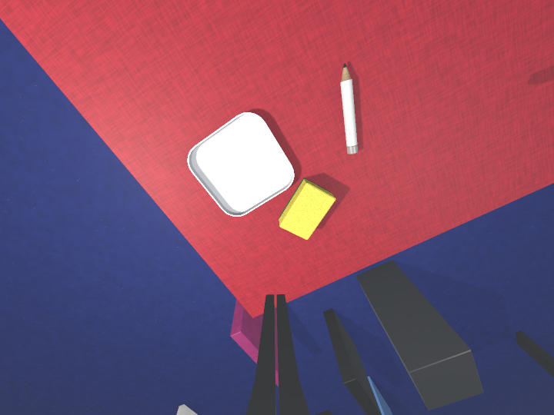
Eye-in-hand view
Q: lateral offset of the tray at [241, 164] from the end effector's fingertips. (Unit: inches) A rough figure will do.
=> Lining my fingers up with the tray at [241, 164] takes a sideways move of 2 in left.
Please give the three-axis offset from the jaws to the marker at [348, 111]. (Unit: inches) A rough figure will do.
=> For the tool tip to get to the marker at [348, 111], move it 5 in right, 3 in up and 12 in forward.
Shift the hand to face the spot at [258, 81]: how much over and up or down, in inches? A rough figure will do.
=> For a straight-on approach to the spot at [258, 81], shift the end effector 1 in left and 5 in up.
Work out how far the gripper fingertips are from the spot at [264, 50]. (Unit: inches) A rough figure will do.
=> The gap from the gripper tips to the spot at [264, 50] is around 14 in.
aligned with the sponge at [305, 209] within 1.9 in? (Y/N)
=> N
left or right of the jaws: the spot at [317, 197]
=> Horizontally, the spot at [317, 197] is offset from the gripper to the right.
What is the projected distance from the fingertips to the tray at [241, 164] along the approach direction, in inches? A rough figure will do.
=> The gripper's remaining advance to be level with the tray at [241, 164] is 12 in.
Advance the TCP 6 in along its approach direction: would it remain short of the sponge at [305, 209]? (Y/N)
=> Y
